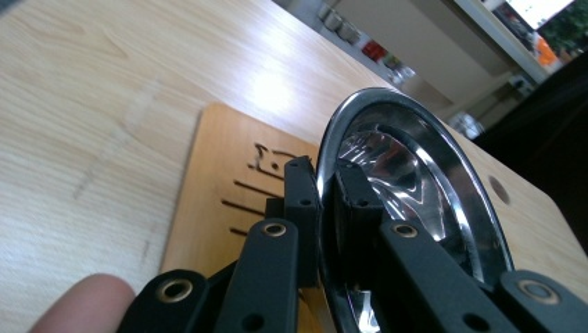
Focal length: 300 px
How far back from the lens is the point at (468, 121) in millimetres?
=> 1863 mm
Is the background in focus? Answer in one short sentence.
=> No, the items in the background look blurry.
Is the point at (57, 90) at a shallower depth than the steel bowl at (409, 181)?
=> yes
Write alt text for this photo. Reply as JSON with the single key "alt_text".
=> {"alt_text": "A black gripper holds the rim of a shiny metal bowl, tilted on its side over a wooden board on a light wood table."}
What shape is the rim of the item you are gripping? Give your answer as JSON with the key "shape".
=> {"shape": "round"}
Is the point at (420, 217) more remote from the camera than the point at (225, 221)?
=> yes
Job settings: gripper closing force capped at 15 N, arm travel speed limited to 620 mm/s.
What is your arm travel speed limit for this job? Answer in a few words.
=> 620 mm/s
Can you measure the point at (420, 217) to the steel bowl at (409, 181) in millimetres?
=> 24 mm
